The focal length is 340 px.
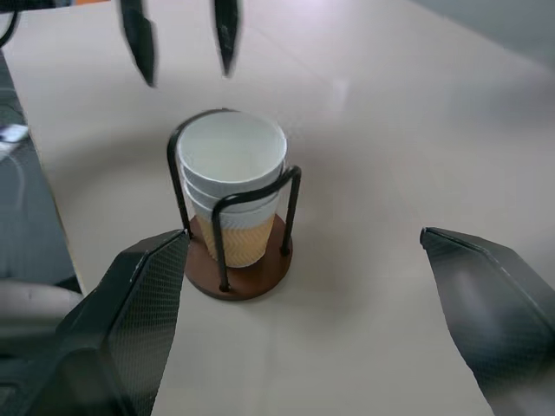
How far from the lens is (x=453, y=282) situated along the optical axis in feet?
0.280

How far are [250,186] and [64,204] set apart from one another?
0.239 meters

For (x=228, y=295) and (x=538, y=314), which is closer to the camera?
(x=538, y=314)

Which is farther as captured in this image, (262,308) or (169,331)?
(262,308)

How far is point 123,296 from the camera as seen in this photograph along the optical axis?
0.063 m

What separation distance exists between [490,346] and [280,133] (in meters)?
0.167

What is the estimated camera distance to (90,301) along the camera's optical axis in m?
0.063

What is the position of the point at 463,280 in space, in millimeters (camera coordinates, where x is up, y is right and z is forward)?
(-17, 45, 81)

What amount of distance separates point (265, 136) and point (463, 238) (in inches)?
5.98

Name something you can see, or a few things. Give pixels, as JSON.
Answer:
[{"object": "small tapered paper cups", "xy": [233, 170]}, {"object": "wire cup holder", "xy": [218, 222]}]

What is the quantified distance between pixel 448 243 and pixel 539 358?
31 mm

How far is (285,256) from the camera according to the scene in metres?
0.304

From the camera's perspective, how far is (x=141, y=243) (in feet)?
0.276

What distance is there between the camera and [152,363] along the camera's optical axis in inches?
2.85

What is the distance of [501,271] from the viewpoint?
0.226 feet

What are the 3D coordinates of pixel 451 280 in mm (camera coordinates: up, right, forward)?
(-18, 45, 86)

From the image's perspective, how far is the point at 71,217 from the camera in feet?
1.074

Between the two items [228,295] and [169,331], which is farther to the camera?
[228,295]
